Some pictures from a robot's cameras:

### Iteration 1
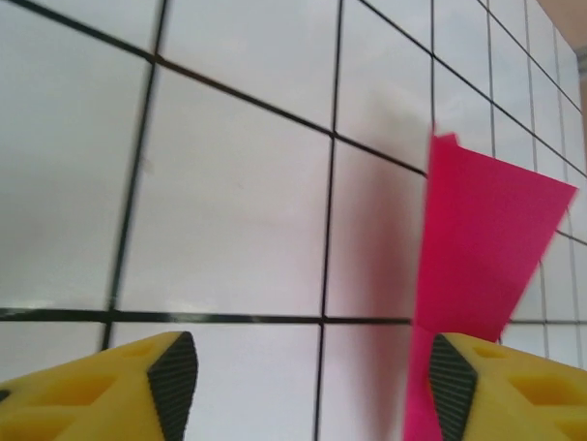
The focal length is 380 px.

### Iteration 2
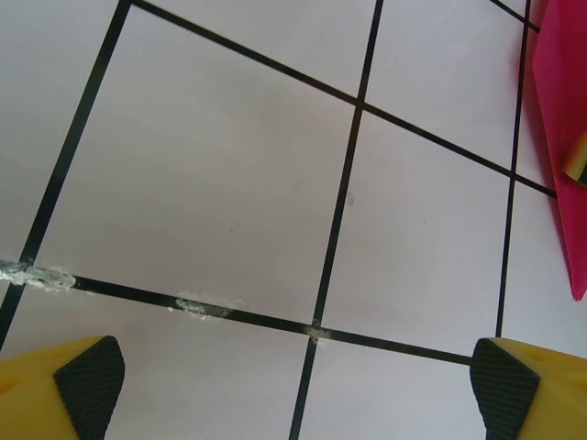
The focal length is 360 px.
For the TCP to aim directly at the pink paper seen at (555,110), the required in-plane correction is 15cm right and 4cm up.
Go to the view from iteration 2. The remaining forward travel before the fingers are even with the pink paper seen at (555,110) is 15cm.
